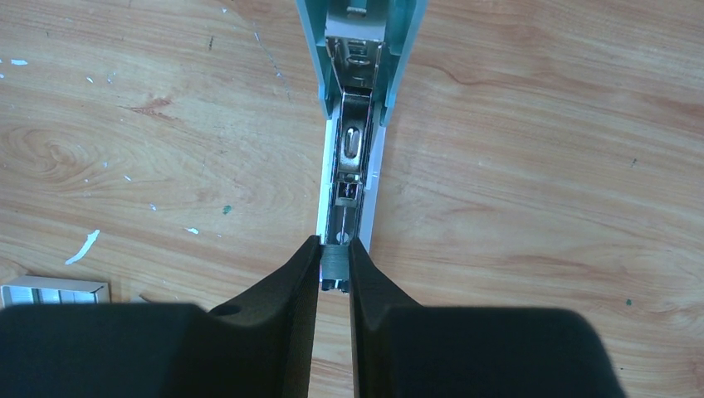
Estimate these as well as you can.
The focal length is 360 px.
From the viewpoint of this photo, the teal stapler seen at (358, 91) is 0.134 metres away.
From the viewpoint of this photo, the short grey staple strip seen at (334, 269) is 0.147 metres away.
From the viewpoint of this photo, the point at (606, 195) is 0.188 metres away.
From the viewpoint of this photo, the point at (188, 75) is 0.184 metres away.
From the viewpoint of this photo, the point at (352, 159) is 0.149 metres away.
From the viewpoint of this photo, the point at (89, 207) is 0.207 metres away.
